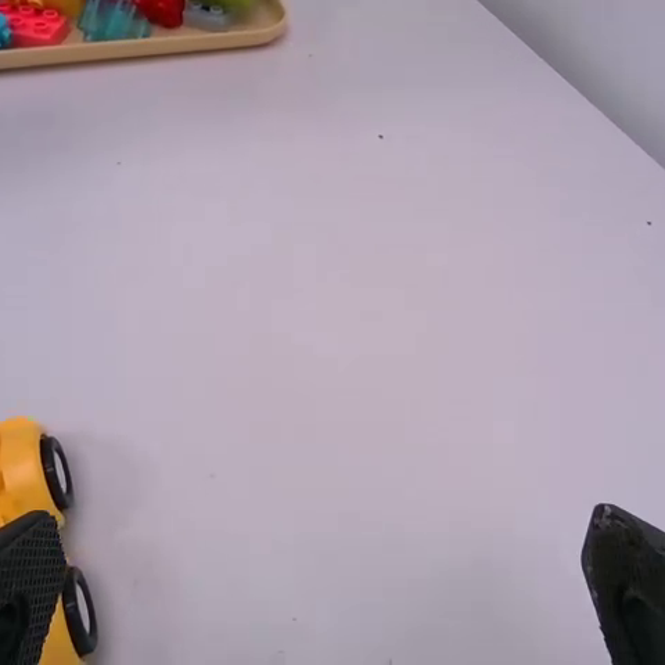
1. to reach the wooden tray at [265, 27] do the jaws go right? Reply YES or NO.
NO
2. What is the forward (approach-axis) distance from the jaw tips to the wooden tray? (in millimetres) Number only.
400
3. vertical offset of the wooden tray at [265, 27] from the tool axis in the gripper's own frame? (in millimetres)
up 107
